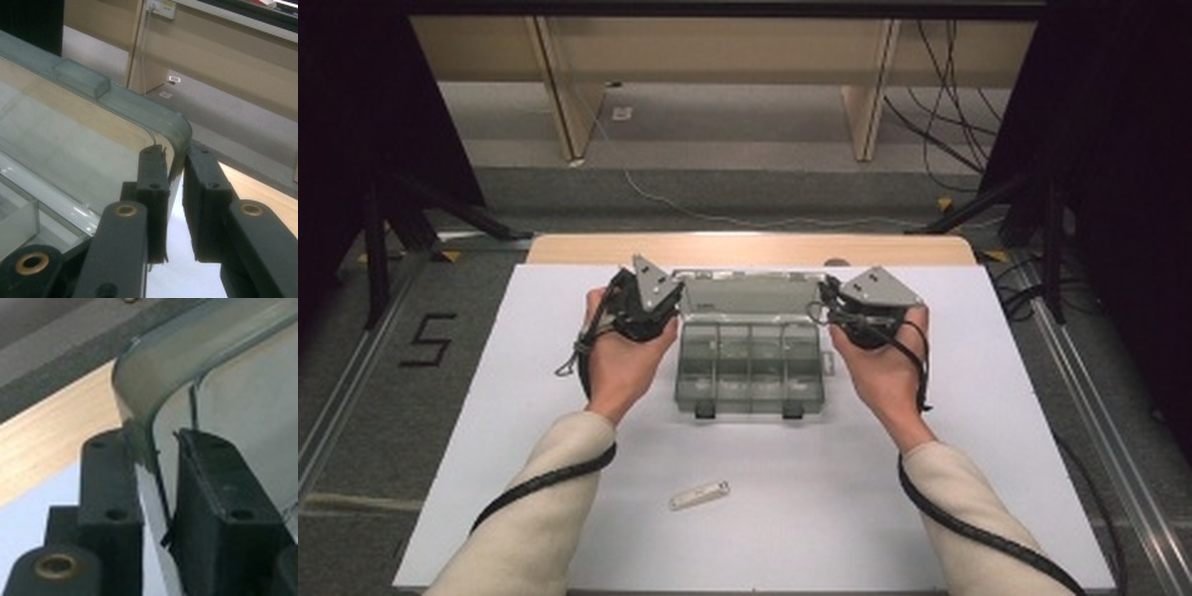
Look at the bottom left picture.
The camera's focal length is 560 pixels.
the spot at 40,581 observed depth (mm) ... 67
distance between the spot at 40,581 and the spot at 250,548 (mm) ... 29
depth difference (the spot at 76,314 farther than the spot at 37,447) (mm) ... 1412
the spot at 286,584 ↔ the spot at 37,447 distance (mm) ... 314
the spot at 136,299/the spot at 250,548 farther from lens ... spot at 136,299
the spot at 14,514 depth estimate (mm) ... 299
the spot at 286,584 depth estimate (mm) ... 69
